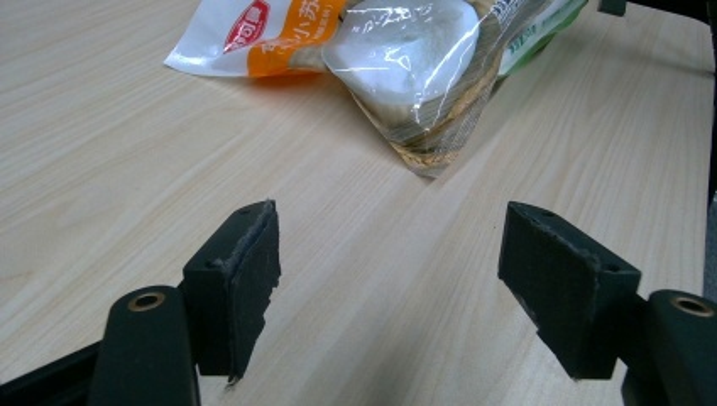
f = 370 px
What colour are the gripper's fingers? The gripper's fingers are black.
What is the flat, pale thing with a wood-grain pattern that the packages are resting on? It is a tabletop.
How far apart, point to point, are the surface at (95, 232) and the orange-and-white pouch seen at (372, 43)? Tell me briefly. I'd say 0.164 metres.
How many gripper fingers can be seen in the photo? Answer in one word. Two
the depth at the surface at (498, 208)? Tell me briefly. It's about 0.180 metres away.
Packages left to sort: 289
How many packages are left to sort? 289 packages
